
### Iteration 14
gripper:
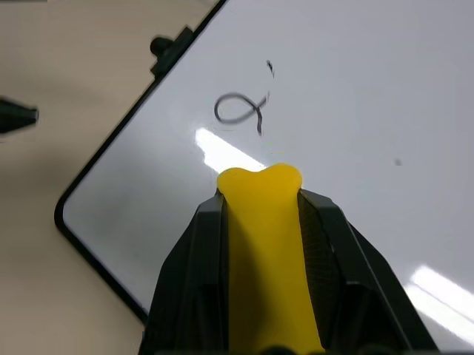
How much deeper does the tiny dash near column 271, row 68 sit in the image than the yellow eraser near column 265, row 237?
about 2.0 inches
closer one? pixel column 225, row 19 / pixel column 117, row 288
pixel column 117, row 288
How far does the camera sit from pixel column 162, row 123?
about 5.8 inches
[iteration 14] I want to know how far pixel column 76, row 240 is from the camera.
about 5.4 inches

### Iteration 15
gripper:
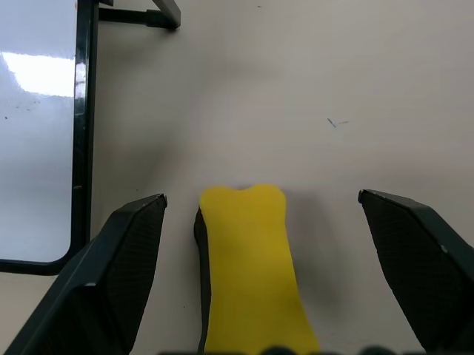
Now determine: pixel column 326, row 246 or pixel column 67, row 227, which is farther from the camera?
pixel column 326, row 246
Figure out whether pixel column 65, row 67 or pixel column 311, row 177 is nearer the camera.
pixel column 65, row 67
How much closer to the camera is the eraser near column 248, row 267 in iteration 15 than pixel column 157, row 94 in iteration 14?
1.9 inches
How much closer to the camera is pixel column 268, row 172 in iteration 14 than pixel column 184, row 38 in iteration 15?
1.6 inches
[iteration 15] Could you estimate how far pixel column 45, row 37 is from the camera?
about 3.8 inches
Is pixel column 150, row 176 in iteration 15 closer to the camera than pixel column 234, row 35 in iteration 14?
yes
